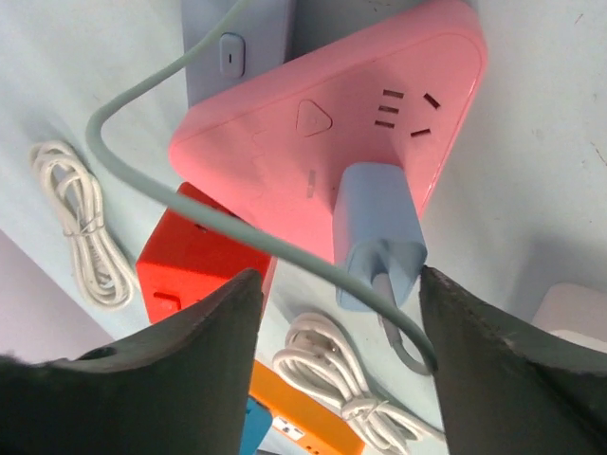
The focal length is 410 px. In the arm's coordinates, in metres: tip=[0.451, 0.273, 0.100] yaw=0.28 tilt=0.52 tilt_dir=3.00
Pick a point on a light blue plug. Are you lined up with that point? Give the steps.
Light blue plug: pixel (378, 242)
Where the gripper would land: (341, 274)
Error right in the image ≈ 0.014 m
Error up in the image ≈ 0.021 m
Image right, in the arm's axes = (cos(yaw), sin(yaw)) = (cos(0.28), sin(0.28)) = (0.961, 0.276)
Image up, in the arm's axes = (-sin(yaw), cos(yaw)) = (-0.276, 0.961)
Move = error right * image right + error up * image up = 0.014 * (0.961, 0.276) + 0.021 * (-0.276, 0.961) = (0.008, 0.024) m
New position = tip + move = (0.451, 0.273) + (0.008, 0.024) = (0.459, 0.297) m
Length of the move = sqrt(0.008^2 + 0.024^2) = 0.025 m
Lined up (within 0.02 m)? 0.025 >= 0.02, so no
